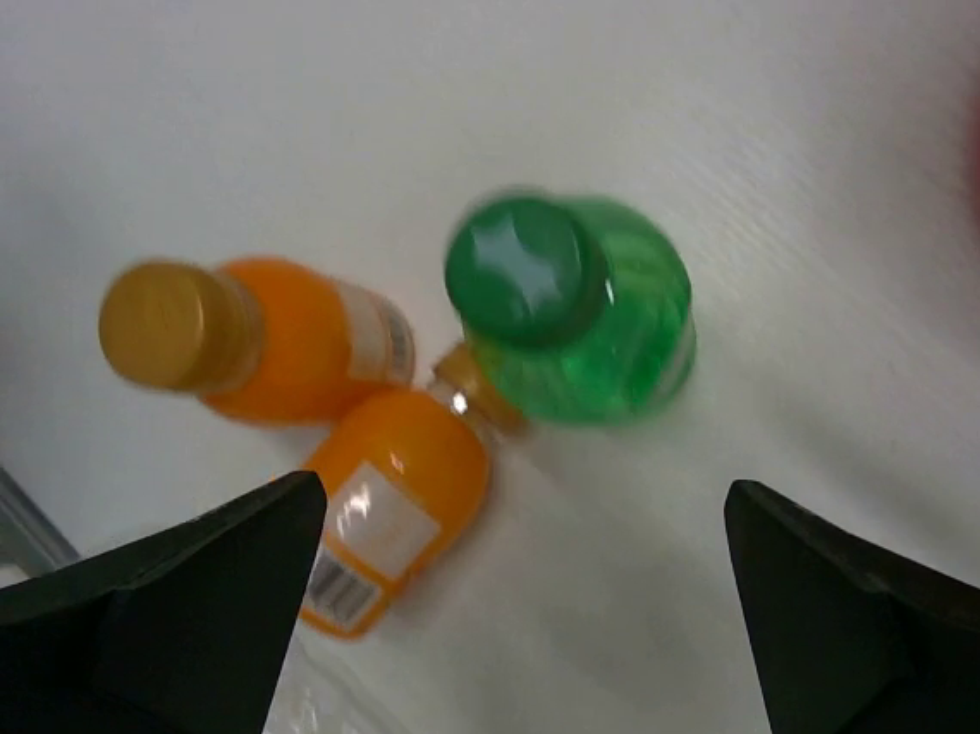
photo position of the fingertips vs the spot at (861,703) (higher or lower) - higher
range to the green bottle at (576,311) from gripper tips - 1.8 inches
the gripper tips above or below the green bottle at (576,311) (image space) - below
